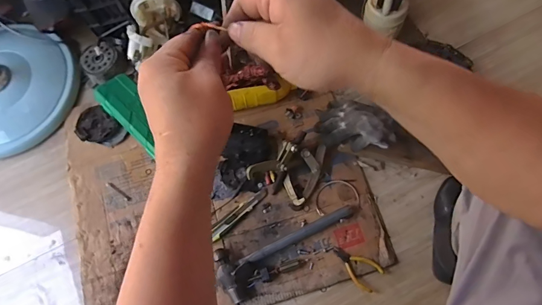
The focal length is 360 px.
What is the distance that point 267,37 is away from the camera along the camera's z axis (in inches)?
10.21

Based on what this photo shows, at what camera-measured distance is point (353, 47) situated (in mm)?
241

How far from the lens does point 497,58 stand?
3.249ft

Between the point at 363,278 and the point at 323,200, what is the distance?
0.640 ft

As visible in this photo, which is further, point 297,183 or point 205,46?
point 297,183

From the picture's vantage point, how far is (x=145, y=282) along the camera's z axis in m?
0.252

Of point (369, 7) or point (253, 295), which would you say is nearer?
point (253, 295)

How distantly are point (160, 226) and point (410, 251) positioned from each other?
0.679 m

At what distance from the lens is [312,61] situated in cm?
24.8

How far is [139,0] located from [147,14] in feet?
0.114

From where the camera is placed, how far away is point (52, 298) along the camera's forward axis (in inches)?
32.99

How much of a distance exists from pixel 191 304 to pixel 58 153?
2.843 ft

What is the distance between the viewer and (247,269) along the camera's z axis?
77.0 cm

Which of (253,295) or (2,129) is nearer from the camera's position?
(253,295)

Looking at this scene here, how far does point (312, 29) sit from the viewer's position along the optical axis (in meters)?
0.241

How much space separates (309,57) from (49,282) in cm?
89.2

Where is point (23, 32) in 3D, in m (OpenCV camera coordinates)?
(-0.687, -0.333, 1.055)

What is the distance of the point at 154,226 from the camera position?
0.254m

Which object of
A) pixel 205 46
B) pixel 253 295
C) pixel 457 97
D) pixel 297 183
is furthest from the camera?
pixel 297 183

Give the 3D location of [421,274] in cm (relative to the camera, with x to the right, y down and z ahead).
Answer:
(33.9, 27.4, 76.6)

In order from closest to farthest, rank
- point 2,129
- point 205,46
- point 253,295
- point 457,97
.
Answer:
point 457,97 → point 205,46 → point 253,295 → point 2,129

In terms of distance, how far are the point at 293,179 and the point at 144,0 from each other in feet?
1.876

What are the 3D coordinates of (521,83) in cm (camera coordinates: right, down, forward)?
(74.7, -20.6, 102.4)
